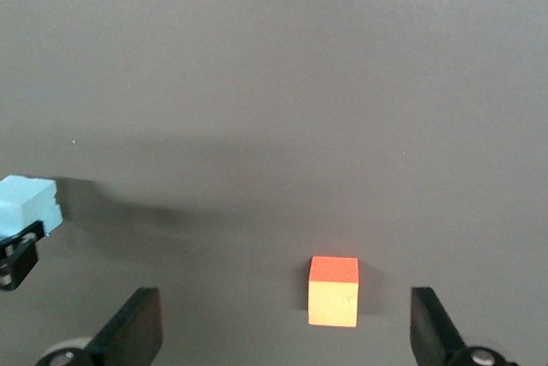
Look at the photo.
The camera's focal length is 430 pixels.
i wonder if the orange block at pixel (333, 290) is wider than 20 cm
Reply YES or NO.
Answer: NO
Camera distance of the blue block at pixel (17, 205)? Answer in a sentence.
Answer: In this image, the depth of the blue block at pixel (17, 205) is roughly 49.4 cm.
